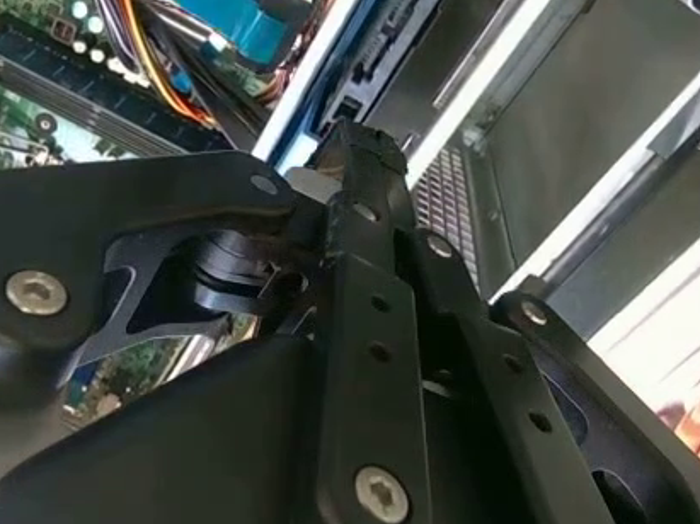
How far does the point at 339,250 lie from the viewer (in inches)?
4.23

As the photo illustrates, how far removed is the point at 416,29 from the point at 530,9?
0.03m

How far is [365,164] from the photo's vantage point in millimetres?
144

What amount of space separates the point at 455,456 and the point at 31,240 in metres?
0.06

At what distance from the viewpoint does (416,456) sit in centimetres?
7.5

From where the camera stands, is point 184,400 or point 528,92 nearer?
point 184,400

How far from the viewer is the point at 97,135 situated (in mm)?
337

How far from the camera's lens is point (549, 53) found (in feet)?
1.01

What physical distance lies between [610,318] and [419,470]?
12.9 cm

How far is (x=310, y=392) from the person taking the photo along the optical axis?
82mm

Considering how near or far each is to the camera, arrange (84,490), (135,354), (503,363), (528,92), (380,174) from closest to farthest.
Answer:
(84,490) → (503,363) → (380,174) → (528,92) → (135,354)

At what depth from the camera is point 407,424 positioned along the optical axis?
7.9 centimetres

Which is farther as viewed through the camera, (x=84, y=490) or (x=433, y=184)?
(x=433, y=184)

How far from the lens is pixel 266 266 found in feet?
0.38

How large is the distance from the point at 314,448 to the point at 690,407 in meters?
0.43

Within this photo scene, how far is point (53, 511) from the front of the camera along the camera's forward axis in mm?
58

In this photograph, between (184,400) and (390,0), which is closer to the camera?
(184,400)

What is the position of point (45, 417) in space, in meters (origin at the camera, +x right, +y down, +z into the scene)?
(-0.033, 0.017, 0.073)

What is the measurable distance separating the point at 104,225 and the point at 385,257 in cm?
4.9

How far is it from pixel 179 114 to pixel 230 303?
8.97 inches

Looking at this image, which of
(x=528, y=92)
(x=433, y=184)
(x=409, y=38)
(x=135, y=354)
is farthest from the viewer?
(x=135, y=354)

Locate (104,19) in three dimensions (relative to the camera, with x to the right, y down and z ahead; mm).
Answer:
(-96, -94, 251)

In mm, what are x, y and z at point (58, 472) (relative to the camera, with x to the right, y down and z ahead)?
(-26, 19, 62)
